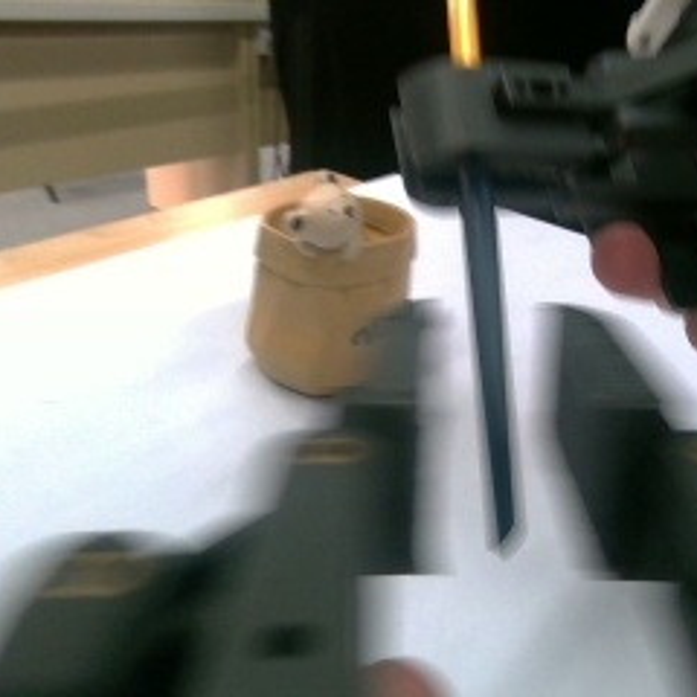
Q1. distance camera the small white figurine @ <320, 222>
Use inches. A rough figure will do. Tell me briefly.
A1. From the lens, the small white figurine @ <320, 222> is about 10 inches away.

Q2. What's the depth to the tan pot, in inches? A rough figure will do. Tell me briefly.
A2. In camera coordinates, the tan pot has a depth of 11 inches.

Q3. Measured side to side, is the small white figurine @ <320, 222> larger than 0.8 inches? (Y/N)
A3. Y

